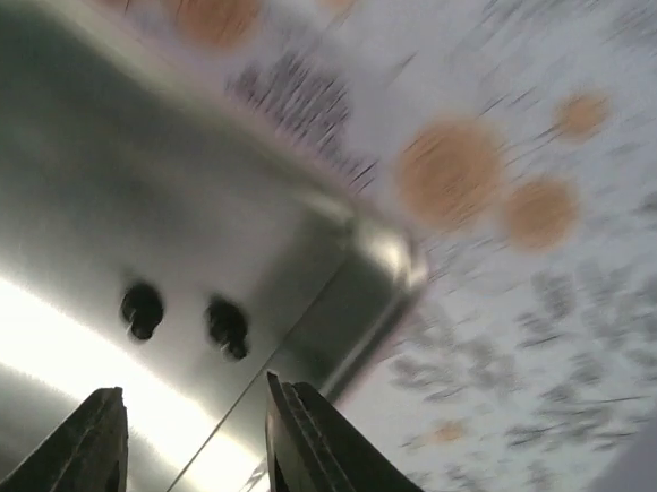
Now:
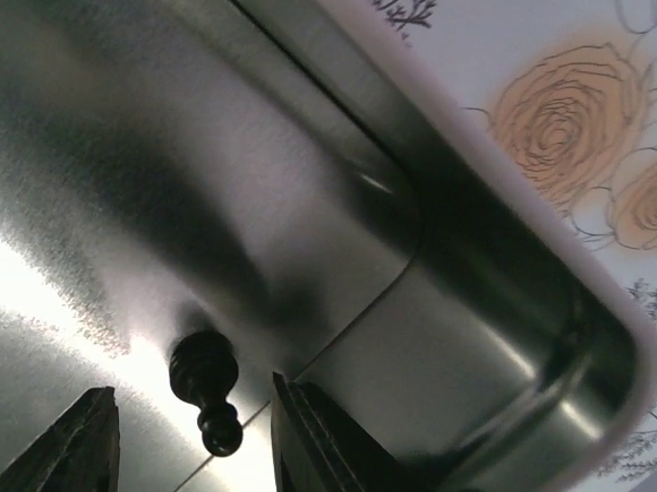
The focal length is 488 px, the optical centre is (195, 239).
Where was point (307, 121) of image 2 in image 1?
[287, 179]
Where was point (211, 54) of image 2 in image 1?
[232, 149]
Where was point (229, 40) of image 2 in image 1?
[240, 141]
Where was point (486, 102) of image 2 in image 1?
[393, 161]
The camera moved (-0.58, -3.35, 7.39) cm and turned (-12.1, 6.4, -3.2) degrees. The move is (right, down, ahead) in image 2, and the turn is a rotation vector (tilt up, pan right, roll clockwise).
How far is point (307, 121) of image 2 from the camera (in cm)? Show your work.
In image 1: (287, 179)
Lens distortion: small
With the camera's turn undone = (287, 179) rotated by (12.1, -6.4, 3.2) degrees = (241, 76)
Shift in x = 241 - 307 = -66 px
Pixels from centre = 241 - 195 = 46 px
Depth = (focal length * move right - pixels from centre * move ahead) / shift = (488 * (-0.58) - 46 * 7.39) / (-66) = (-283.04 - 339.94) / (-66) = -622.98 / (-66) = 9.4 cm
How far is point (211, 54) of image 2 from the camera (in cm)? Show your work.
In image 1: (232, 149)
Lens distortion: small
With the camera's turn undone = (232, 149) rotated by (12.1, -6.4, 3.2) degrees = (186, 38)
Shift in x = 186 - 211 = -25 px
Pixels from centre = 186 - 195 = -9 px
Depth = (focal length * move right - pixels from centre * move ahead) / shift = (488 * (-0.58) - (-9) * 7.39) / (-25) = (-283.04 - (-66.51)) / (-25) = -216.53 / (-25) = 8.7 cm
